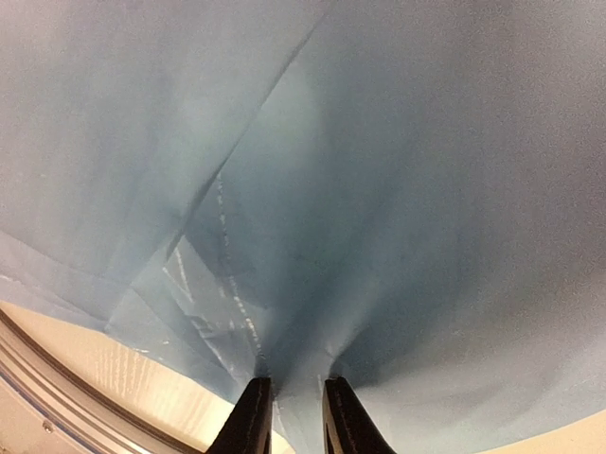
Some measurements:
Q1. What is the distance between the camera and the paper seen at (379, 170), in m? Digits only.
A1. 0.083

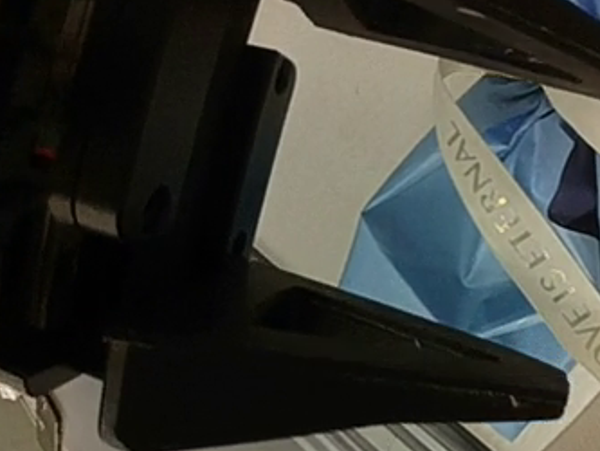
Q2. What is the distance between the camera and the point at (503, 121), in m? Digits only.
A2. 0.223

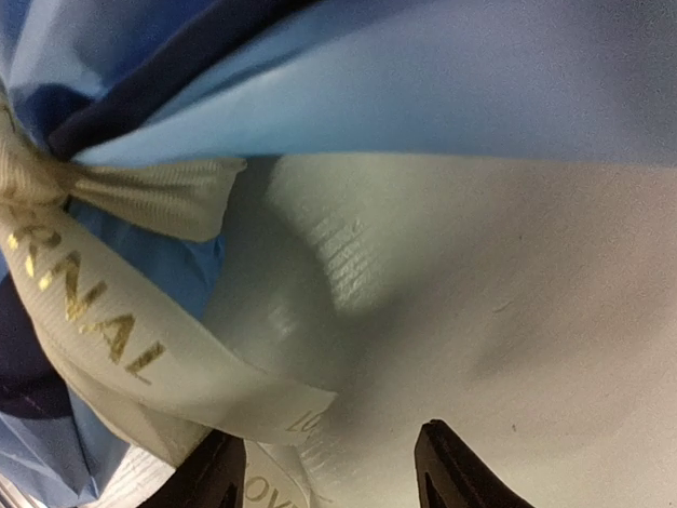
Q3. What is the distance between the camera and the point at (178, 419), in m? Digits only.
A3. 0.068

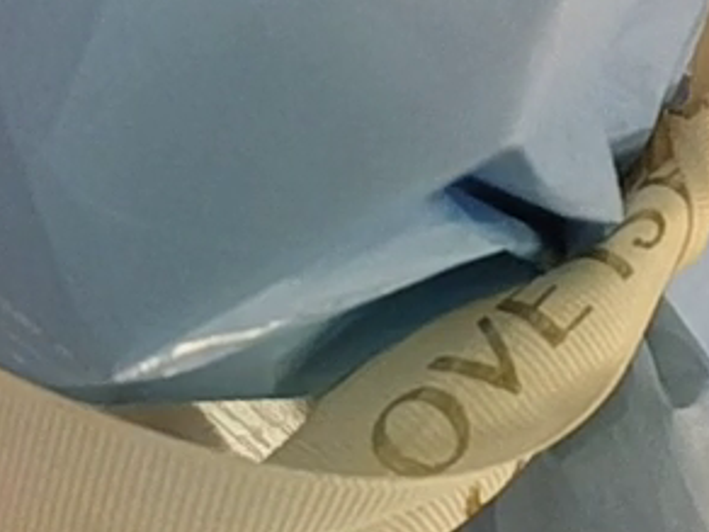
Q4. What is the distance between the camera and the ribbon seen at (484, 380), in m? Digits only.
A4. 0.079

